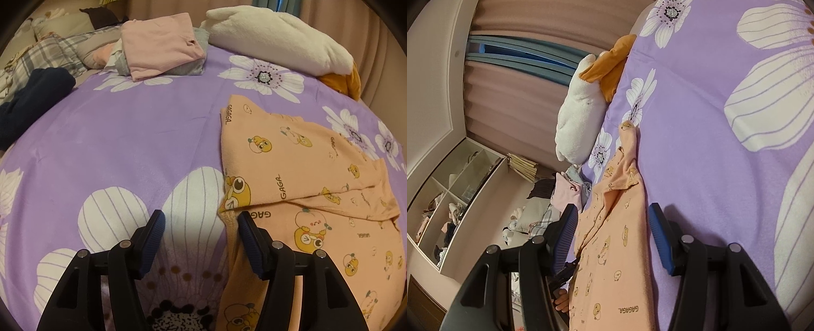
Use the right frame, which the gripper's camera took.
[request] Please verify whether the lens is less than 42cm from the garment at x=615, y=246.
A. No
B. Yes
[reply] B
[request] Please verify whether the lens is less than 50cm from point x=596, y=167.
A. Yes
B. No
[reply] B
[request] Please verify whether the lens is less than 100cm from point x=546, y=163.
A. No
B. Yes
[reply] A
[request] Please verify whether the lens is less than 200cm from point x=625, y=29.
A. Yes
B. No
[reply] A
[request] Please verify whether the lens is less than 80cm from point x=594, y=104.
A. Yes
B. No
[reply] A
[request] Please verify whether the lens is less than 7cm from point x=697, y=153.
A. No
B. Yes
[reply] A
